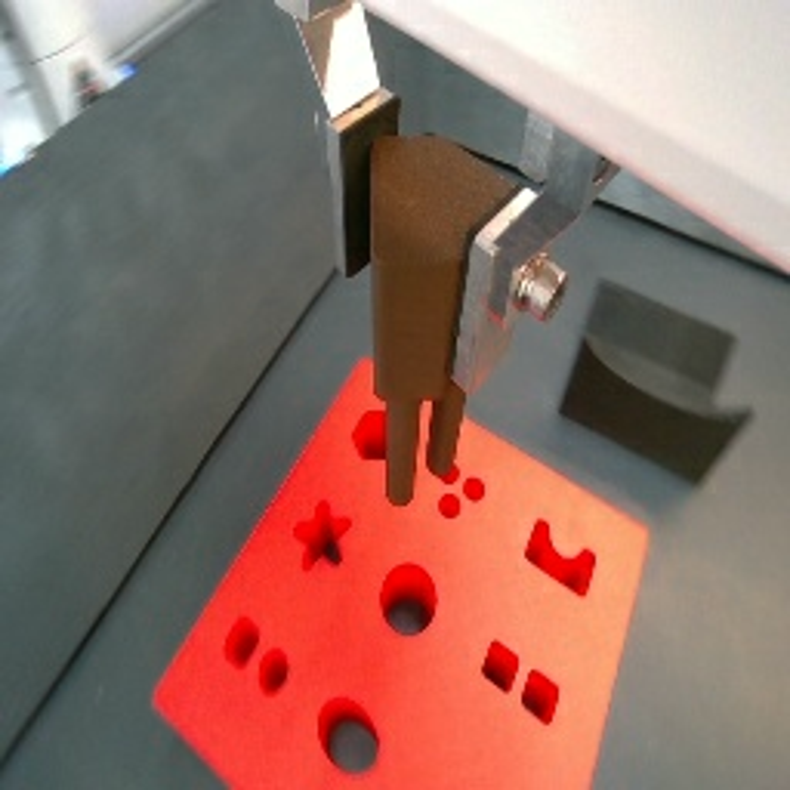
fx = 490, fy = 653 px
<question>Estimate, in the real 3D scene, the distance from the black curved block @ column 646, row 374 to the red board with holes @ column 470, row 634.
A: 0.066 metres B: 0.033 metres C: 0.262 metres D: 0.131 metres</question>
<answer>C</answer>
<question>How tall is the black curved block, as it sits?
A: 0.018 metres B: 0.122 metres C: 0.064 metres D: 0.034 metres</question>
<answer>C</answer>
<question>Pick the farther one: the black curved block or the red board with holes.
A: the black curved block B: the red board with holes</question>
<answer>A</answer>
